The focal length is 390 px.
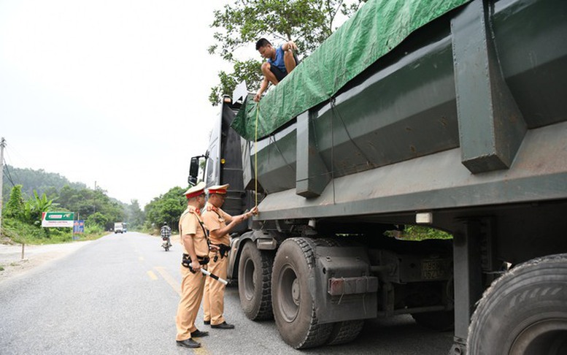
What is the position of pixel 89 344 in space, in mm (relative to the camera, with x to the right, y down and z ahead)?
(-2133, 1832, 4242)

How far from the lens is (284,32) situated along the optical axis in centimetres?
1317

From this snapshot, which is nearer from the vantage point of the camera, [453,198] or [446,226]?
[453,198]

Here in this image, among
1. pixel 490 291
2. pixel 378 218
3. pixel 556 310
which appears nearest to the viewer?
pixel 556 310

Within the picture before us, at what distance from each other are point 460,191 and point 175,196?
52179mm

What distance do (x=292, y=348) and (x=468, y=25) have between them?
11.0 feet

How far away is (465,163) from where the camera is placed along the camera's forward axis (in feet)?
6.73

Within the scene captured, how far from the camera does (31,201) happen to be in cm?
3139

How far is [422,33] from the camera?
94.5 inches

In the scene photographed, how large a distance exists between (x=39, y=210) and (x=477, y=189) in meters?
35.6

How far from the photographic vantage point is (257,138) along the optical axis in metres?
5.27

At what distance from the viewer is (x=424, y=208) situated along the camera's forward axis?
2355 mm

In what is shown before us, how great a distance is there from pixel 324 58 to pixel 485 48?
1.72m

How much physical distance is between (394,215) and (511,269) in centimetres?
105

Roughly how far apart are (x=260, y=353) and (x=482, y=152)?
3002mm

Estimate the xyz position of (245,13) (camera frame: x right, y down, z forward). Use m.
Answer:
(-1.32, -5.69, 13.41)

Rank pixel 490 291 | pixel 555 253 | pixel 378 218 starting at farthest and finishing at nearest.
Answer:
pixel 378 218 → pixel 555 253 → pixel 490 291

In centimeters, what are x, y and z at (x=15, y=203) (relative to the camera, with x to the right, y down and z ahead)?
(-2072, 200, 2988)

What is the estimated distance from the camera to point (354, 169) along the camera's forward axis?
11.1ft

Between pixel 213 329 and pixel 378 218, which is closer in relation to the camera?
pixel 378 218

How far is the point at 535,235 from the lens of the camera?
7.54 ft

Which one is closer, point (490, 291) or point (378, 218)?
point (490, 291)

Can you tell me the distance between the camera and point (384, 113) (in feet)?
9.37
